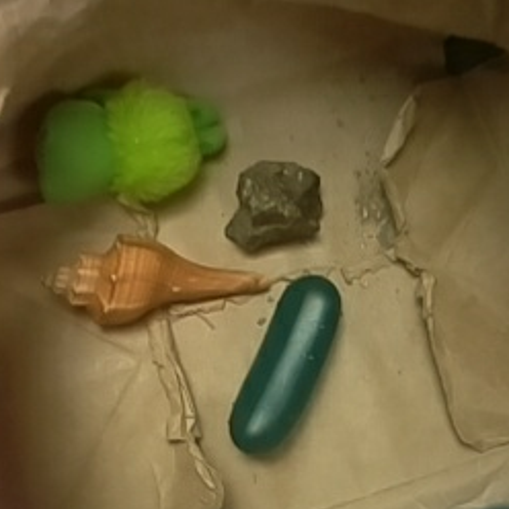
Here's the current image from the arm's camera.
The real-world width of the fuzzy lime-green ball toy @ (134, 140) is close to 4.5 cm.
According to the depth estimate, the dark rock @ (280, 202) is 25.3 cm from the camera.
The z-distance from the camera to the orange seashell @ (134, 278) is 25.2 cm.
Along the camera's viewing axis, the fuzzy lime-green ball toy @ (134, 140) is 25.0 cm out.
